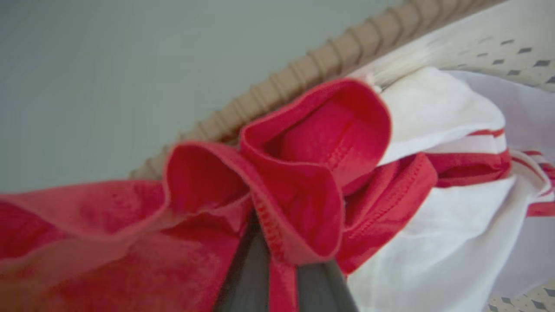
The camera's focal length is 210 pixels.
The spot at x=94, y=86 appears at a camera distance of 8.4 inches.
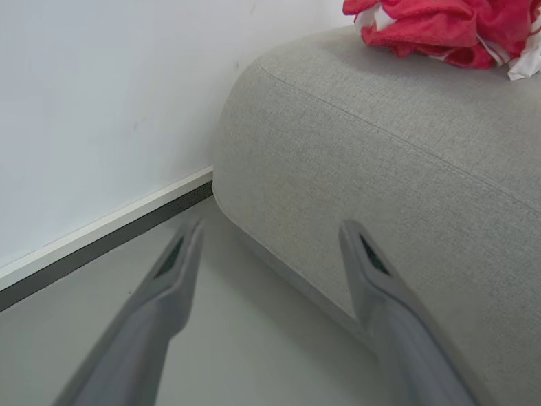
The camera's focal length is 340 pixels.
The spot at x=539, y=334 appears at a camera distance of 10.8 inches.
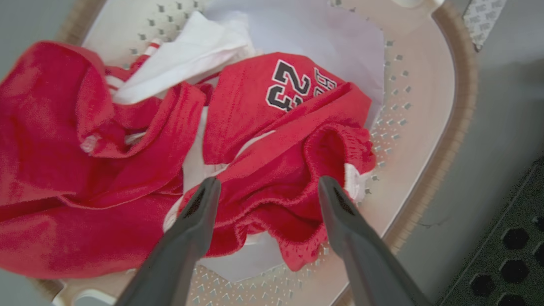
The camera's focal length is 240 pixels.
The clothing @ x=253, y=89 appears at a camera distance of 6.6 inches.
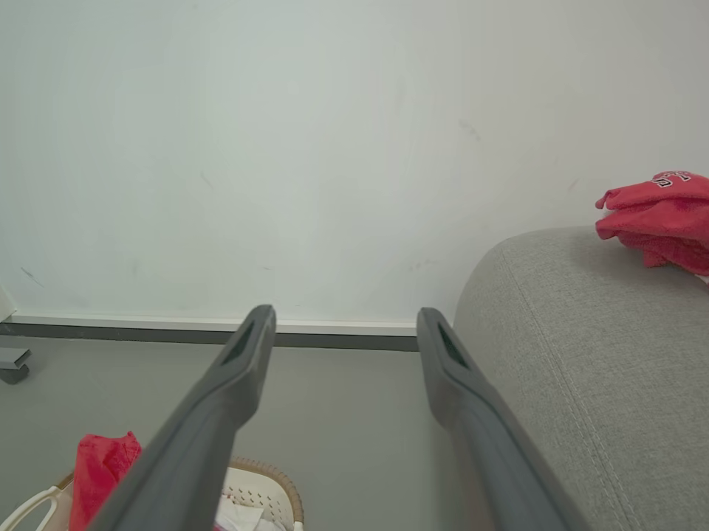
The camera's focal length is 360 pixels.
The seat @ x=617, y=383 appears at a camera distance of 9.5 inches.
